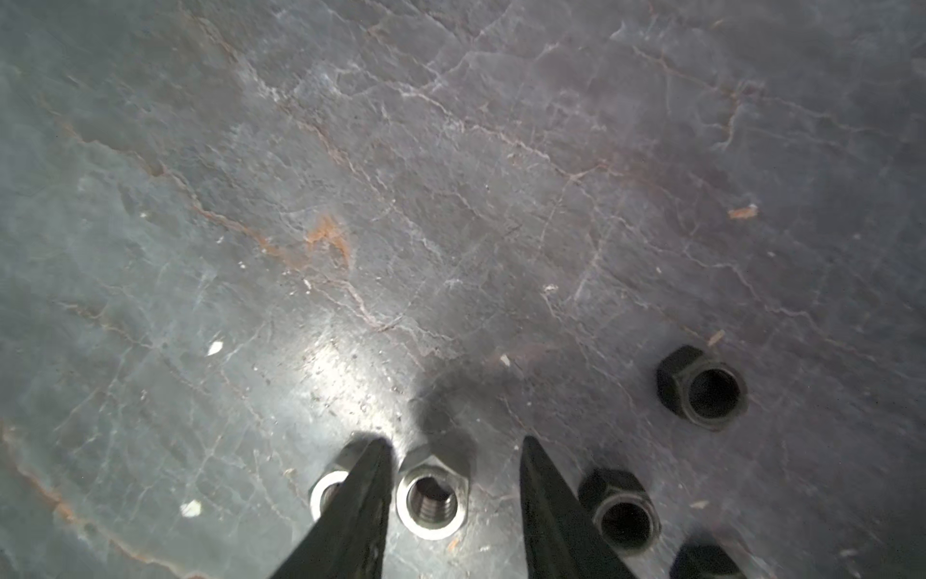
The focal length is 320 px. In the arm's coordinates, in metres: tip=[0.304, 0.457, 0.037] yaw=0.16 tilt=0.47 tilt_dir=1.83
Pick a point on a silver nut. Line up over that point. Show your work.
Silver nut: pixel (430, 501)
Where the gripper would land: (460, 433)
Gap right in the picture ≈ -0.011 m
Gap up in the picture ≈ -0.022 m
Picture right, in the arm's axes = (cos(yaw), sin(yaw)) = (cos(0.16), sin(0.16)) = (0.987, 0.159)
Picture up, in the arm's axes = (-sin(yaw), cos(yaw)) = (-0.159, 0.987)
Move = gap right × picture right + gap up × picture up = -0.011 × (0.987, 0.159) + (-0.022) × (-0.159, 0.987) = (-0.007, -0.023) m
New position = tip + move = (0.304, 0.457) + (-0.007, -0.023) = (0.297, 0.434) m
Length of the move = √((-0.007)² + (-0.023)²) = 0.024 m
Already lined up (within 0.02 m)? 0.024 ≥ 0.02, so no
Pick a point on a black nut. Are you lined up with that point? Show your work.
Black nut: pixel (621, 508)
Where the gripper would land: (460, 433)
Gap right in the picture ≈ 0.055 m
Gap up in the picture ≈ -0.020 m
Picture right, in the arm's axes = (cos(yaw), sin(yaw)) = (cos(0.16), sin(0.16)) = (0.987, 0.159)
Picture up, in the arm's axes = (-sin(yaw), cos(yaw)) = (-0.159, 0.987)
Move = gap right × picture right + gap up × picture up = 0.055 × (0.987, 0.159) + (-0.020) × (-0.159, 0.987) = (0.057, -0.011) m
New position = tip + move = (0.304, 0.457) + (0.057, -0.011) = (0.361, 0.446) m
Length of the move = √(0.057² + (-0.011)²) = 0.058 m
Lined up (within 0.02 m)? 0.058 ≥ 0.02, so no
